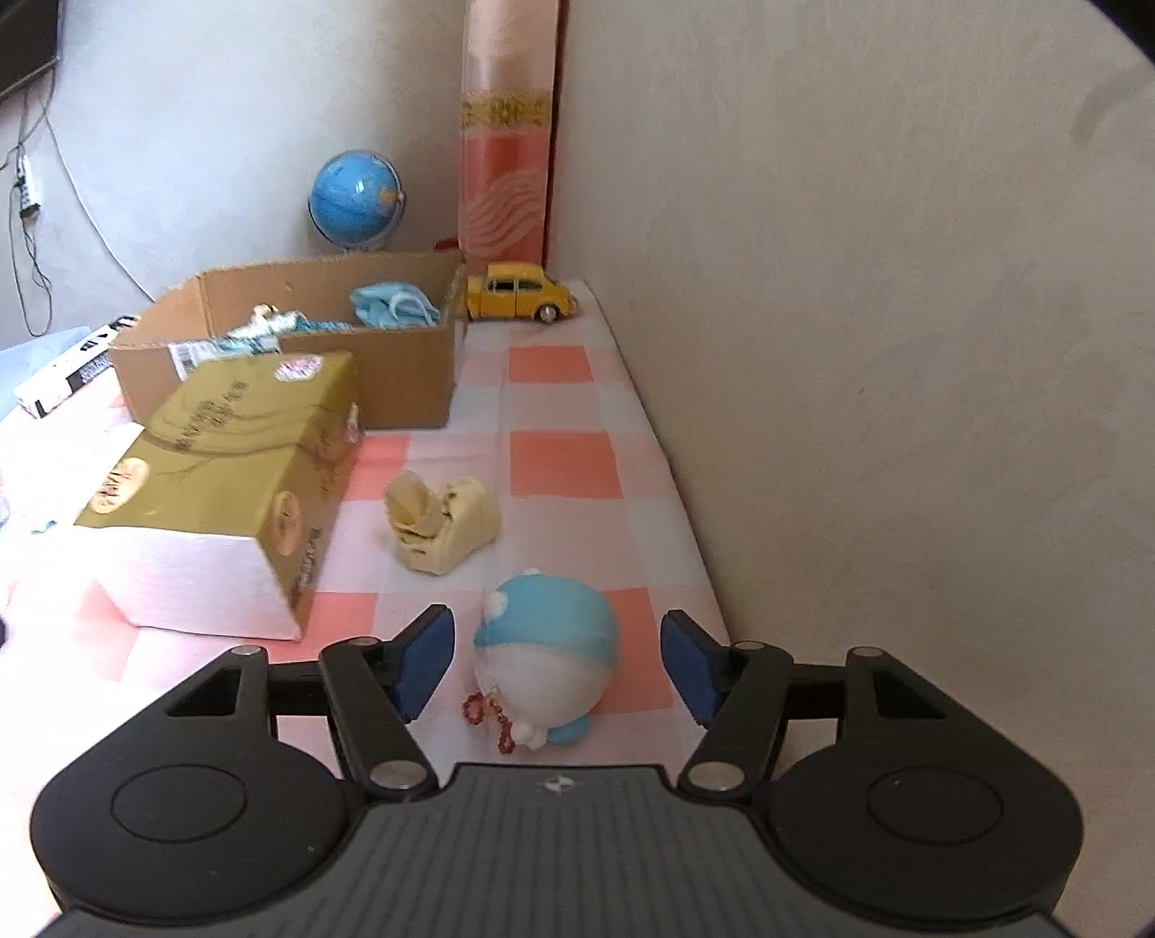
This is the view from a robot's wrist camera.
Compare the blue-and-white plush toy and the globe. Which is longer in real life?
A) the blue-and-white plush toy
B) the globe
B
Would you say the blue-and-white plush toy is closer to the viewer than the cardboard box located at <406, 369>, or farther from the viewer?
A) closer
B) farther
A
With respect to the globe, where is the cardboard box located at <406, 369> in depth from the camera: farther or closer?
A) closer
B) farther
A
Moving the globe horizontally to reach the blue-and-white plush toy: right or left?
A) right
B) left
A
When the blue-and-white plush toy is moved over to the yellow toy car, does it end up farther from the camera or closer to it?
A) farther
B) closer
A
